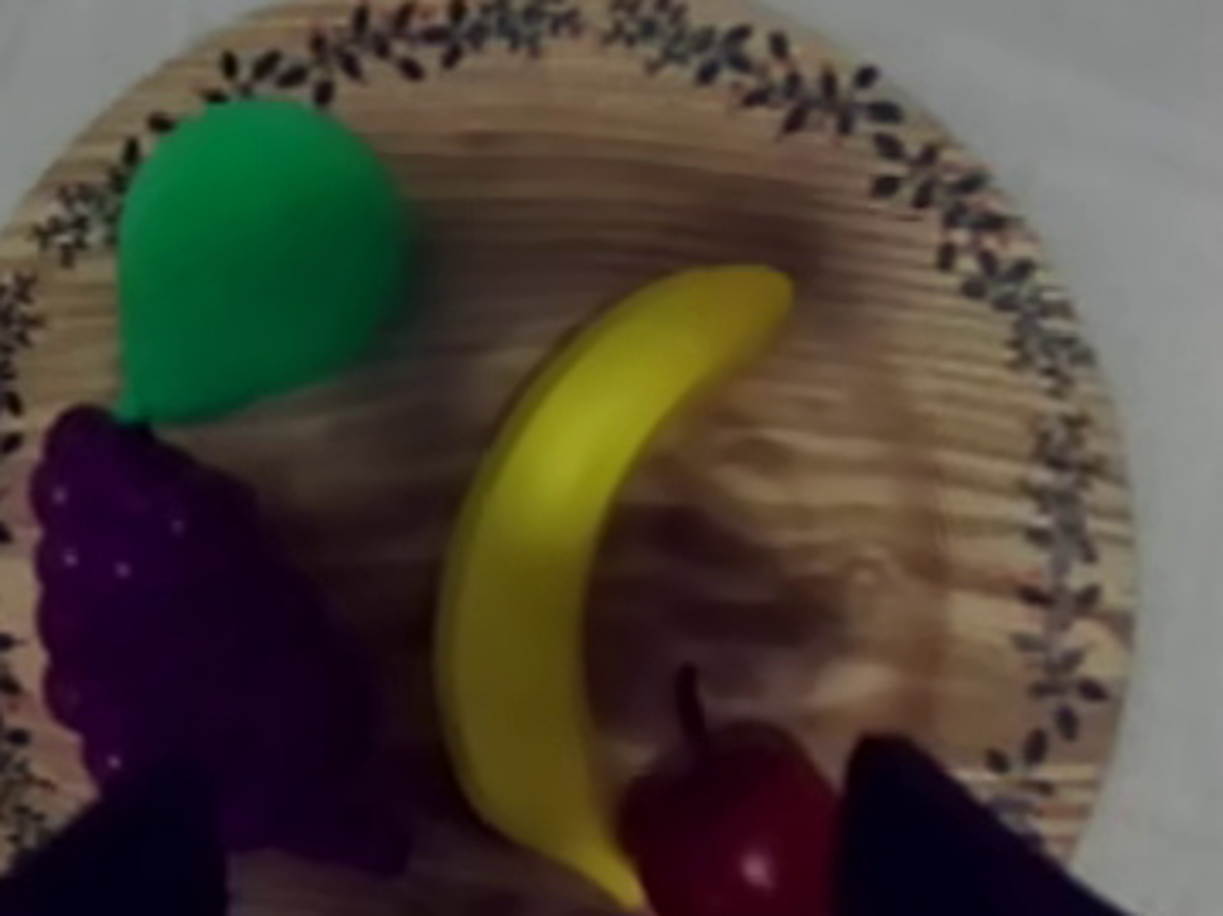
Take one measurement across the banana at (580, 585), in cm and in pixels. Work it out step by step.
True size ≈ 12.6 cm
Edges: (518, 837), (656, 282)
Size in the image = √((656 − 518)² + (837 − 282)²) = 572 px
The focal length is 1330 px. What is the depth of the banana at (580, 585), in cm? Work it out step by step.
Distance = focal length × true size ÷ size in the image = 1330 × 12.6 ÷ 572 = 29.3 cm
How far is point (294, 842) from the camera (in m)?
0.311
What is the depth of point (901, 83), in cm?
31.5
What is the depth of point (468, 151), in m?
0.311
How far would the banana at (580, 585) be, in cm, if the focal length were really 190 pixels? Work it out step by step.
Distance = focal length × true size ÷ size in the image = 190 × 12.6 ÷ 572 = 4.2 cm
